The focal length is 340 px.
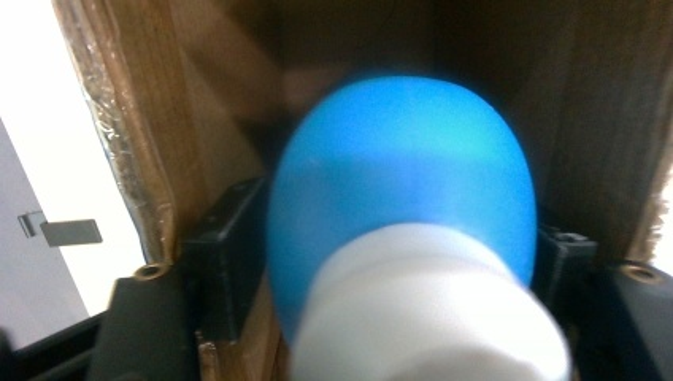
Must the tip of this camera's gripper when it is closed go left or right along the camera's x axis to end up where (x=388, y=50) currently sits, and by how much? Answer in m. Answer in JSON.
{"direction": "right", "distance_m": 0.021}

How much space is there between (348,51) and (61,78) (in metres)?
0.193

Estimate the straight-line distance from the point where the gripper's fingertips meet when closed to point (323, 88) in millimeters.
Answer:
123

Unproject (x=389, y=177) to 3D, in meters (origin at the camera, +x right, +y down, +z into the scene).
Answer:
(0.011, -0.003, 0.067)

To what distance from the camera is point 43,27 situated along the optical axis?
0.712 feet

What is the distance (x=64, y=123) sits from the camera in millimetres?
238

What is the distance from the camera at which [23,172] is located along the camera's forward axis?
0.851 ft

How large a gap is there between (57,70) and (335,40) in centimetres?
18.6

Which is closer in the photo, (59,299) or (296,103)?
(296,103)

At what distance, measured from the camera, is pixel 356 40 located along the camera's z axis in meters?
0.203

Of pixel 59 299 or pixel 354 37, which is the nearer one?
pixel 354 37

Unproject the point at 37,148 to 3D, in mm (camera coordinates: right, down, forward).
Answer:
(-215, -30, 246)

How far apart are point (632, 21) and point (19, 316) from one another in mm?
454

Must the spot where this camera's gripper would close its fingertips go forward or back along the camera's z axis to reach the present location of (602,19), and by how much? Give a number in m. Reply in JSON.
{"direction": "back", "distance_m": 0.037}

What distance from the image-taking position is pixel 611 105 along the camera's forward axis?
3.00 inches

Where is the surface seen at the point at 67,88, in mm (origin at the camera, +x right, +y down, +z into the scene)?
(-180, -69, 230)

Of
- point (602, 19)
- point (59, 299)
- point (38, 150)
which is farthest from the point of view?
point (59, 299)

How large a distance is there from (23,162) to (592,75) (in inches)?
13.28

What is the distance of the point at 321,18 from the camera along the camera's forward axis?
198 millimetres

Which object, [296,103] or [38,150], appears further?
[38,150]

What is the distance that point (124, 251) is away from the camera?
10.70 inches

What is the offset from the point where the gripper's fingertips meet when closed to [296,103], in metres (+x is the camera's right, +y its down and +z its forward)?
(-0.035, -0.060, 0.103)

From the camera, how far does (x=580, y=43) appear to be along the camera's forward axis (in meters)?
0.084

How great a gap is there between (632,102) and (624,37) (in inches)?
0.54

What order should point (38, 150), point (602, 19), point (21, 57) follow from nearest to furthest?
point (602, 19) < point (21, 57) < point (38, 150)

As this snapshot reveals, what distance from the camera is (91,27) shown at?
5.4cm
